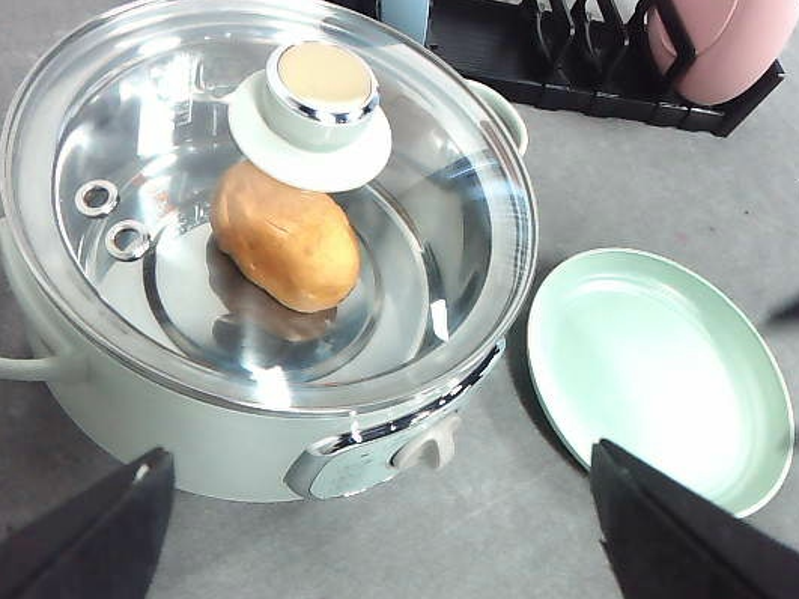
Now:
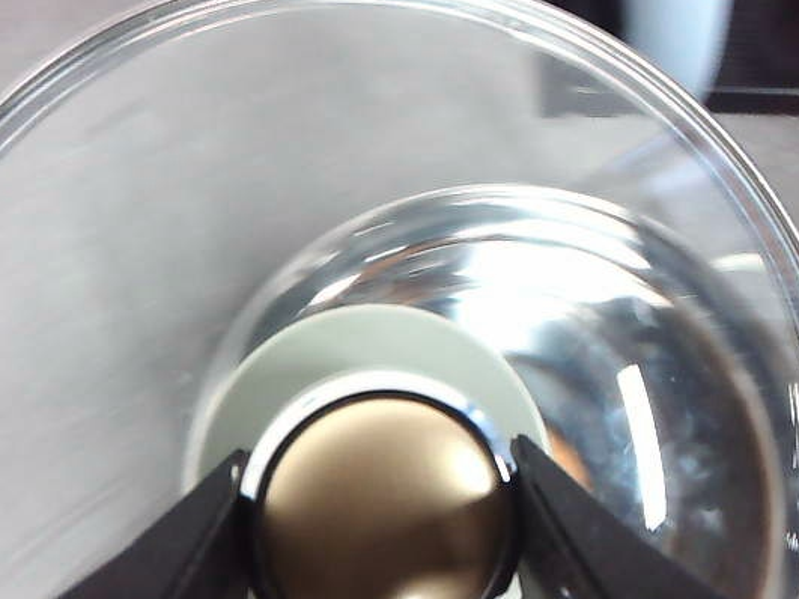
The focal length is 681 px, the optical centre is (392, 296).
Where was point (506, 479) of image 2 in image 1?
moved
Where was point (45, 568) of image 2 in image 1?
out of view
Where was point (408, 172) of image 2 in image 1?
hidden
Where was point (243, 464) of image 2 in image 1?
on the gripper
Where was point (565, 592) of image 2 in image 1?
on the gripper
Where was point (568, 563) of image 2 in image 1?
on the gripper
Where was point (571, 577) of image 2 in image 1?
on the gripper
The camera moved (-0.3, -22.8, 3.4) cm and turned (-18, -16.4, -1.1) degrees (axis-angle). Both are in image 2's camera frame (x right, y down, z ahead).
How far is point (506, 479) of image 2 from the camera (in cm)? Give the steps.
Same point in image 1: it moved, so can't triangulate
Depth by eye ≈ 10.8 cm
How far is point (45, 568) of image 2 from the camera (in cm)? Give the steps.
Same point in image 1: out of view, so can't triangulate
Depth by eye ≈ 37.3 cm
